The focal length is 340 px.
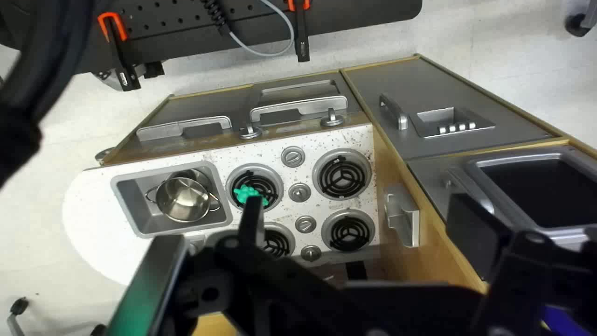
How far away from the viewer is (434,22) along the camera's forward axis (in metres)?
1.155

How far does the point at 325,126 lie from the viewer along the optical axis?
0.750 metres

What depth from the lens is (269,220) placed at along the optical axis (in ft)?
2.742

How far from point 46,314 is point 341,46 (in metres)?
1.917

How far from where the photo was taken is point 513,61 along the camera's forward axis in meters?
1.206

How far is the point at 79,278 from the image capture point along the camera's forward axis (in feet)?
5.409

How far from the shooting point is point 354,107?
0.835 metres

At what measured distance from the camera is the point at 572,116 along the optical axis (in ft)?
4.233

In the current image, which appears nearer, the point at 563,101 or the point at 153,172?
the point at 153,172

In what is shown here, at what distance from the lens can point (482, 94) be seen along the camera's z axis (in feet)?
2.601

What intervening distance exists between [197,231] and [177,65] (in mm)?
645

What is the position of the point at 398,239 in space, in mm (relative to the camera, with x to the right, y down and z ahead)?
(198, 141, 675)

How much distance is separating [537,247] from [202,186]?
76.1cm

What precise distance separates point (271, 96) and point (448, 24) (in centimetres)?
67.0

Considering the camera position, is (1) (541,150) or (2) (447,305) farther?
(1) (541,150)

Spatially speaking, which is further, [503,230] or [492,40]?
[492,40]

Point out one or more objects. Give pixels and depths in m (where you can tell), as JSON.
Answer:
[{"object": "sink", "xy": [128, 198], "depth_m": 0.817}, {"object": "pot", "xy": [183, 199], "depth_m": 0.831}, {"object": "grapes", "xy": [250, 193]}]

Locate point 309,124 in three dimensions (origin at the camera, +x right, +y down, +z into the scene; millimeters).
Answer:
(26, -101, 785)
